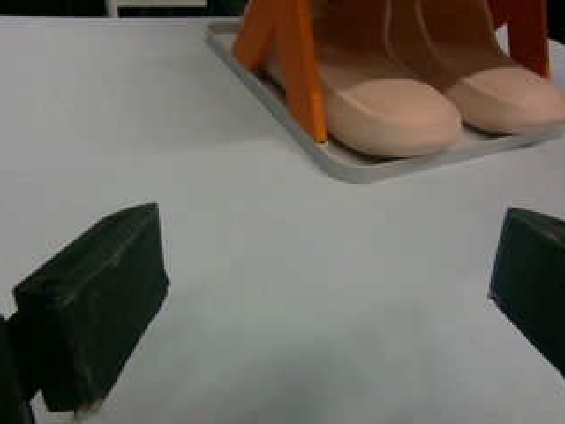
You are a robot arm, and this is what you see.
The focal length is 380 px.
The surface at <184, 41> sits 36.1 cm from the camera.
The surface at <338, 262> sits 17.9 cm from the camera.
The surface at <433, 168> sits 24.8 cm from the camera.
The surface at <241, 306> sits 15.6 cm from the camera.
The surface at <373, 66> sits 26.9 cm from the camera.
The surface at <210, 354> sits 14.0 cm from the camera.
